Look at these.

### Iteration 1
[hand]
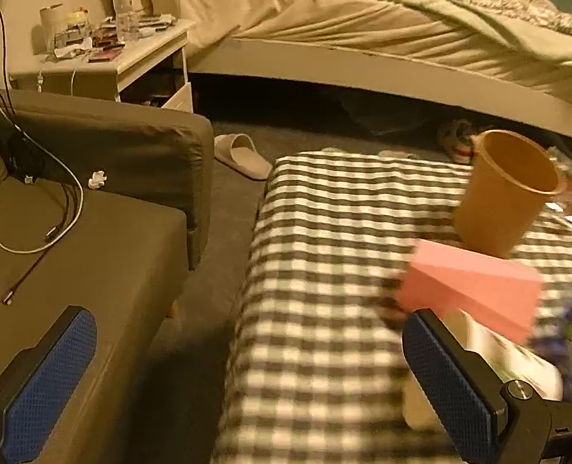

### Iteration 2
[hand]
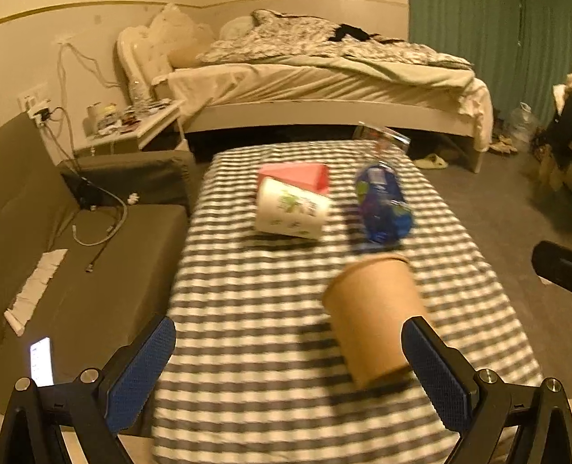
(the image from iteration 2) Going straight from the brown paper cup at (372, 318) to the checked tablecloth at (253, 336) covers 0.119 m.
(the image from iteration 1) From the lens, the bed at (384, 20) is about 1.050 m away.
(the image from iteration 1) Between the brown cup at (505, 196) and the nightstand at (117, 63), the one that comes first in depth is the brown cup.
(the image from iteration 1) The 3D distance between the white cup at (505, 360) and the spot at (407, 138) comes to 1.444 m.
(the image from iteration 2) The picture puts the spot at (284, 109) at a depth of 1.335 m.
